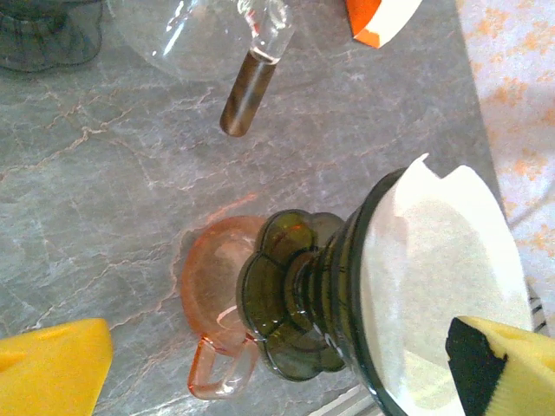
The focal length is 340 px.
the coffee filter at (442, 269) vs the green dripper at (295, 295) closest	coffee filter
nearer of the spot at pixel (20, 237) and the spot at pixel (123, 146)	spot at pixel (20, 237)
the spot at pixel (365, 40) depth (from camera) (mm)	431
